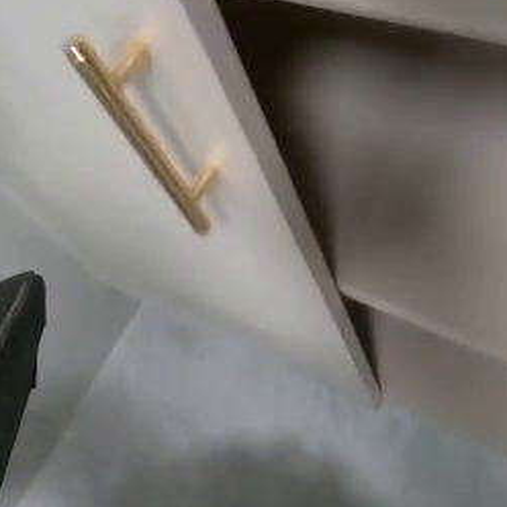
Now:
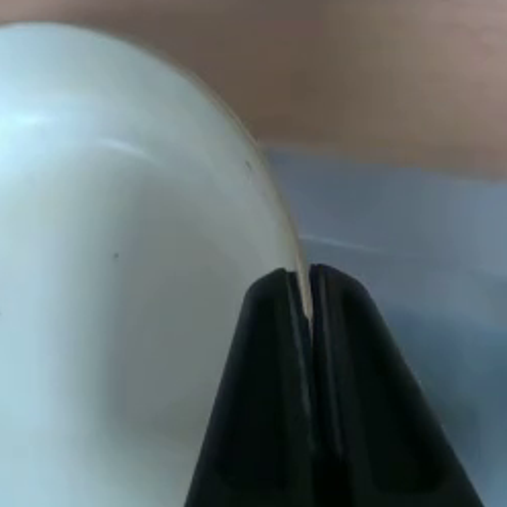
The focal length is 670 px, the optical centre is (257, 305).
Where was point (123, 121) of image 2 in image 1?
out of view
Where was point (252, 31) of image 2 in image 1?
out of view
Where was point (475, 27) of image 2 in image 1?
out of view
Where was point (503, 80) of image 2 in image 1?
out of view
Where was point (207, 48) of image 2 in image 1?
out of view
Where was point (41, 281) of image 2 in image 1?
out of view
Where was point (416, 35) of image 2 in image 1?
out of view
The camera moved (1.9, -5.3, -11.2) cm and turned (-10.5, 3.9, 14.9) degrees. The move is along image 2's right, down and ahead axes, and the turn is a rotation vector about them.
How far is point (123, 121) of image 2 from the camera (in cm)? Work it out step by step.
In image 1: out of view, so can't triangulate
Depth by eye ≈ 16.1 cm
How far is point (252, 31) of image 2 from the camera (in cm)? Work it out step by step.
In image 1: out of view, so can't triangulate
Depth by eye ≈ 23.1 cm
